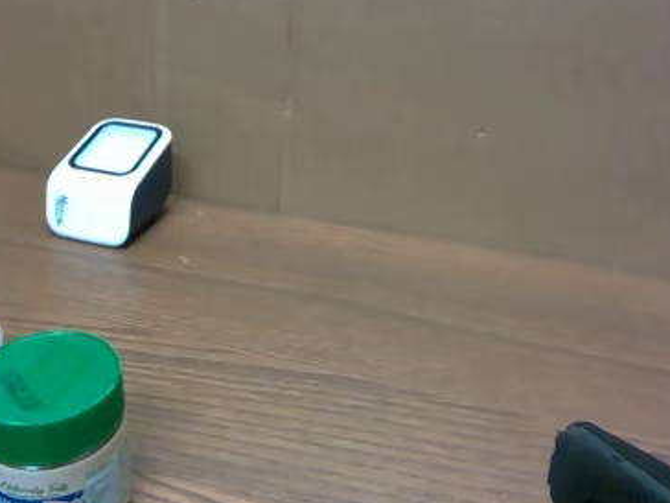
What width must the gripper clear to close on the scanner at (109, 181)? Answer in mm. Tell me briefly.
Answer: Something like 114 mm.
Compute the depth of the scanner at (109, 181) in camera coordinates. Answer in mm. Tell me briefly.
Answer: The scanner at (109, 181) sits about 546 mm away.
